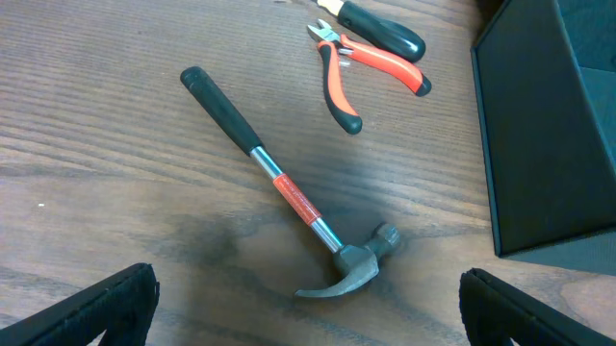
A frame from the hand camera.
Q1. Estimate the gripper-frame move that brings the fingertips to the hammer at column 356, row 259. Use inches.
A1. It's 1.0 in right, 1.6 in down and 2.3 in forward.

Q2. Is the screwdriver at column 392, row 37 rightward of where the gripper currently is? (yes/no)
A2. Yes

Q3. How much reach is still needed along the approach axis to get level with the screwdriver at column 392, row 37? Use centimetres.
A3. Estimated 19.3 cm.

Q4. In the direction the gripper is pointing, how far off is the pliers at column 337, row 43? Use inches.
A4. 7.5 in or so.

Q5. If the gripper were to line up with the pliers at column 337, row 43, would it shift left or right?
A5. From what I can see, right.

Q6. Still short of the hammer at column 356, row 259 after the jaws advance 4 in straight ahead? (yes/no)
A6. No

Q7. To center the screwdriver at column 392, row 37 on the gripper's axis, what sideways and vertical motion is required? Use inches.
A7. Go 2.5 in right and 2.4 in up.

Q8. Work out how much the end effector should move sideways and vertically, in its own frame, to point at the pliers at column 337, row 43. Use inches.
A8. To center the pliers at column 337, row 43 on the tool axis, the gripper moves 0.8 in right and 2.2 in up.

